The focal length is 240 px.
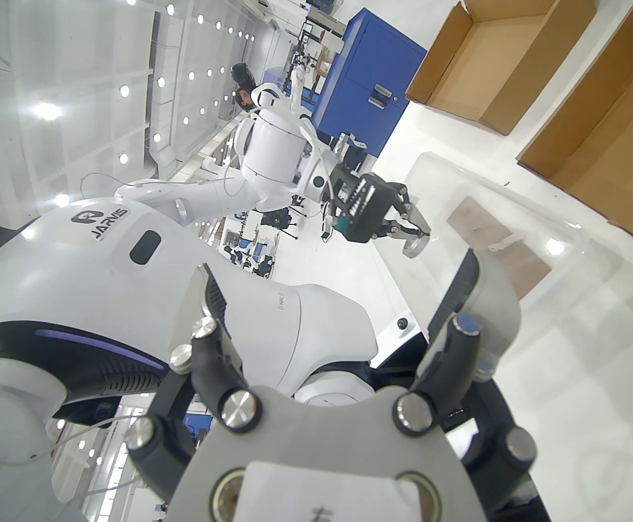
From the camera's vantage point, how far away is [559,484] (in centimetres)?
20.8

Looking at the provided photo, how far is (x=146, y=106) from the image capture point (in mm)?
4408

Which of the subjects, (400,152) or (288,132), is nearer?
(288,132)

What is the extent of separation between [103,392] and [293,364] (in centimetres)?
27.5

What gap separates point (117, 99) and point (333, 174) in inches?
223.17

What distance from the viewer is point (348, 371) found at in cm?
47.3

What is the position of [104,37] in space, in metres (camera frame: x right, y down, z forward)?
(-3.371, -3.281, 3.105)

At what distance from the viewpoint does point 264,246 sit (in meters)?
4.20

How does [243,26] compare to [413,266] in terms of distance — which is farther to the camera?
[243,26]

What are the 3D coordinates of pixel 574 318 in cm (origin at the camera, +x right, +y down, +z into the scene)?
(27.5, 7.4, 24.6)

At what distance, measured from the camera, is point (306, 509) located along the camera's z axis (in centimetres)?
4.1

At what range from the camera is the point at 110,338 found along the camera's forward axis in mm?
252

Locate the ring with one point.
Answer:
(414,246)

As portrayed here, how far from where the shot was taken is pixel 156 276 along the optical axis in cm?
30.9

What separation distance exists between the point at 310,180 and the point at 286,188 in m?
0.05

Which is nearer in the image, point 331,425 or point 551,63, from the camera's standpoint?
point 331,425

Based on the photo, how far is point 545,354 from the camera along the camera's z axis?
26.0 centimetres

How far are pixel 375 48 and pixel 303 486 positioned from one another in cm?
165.0
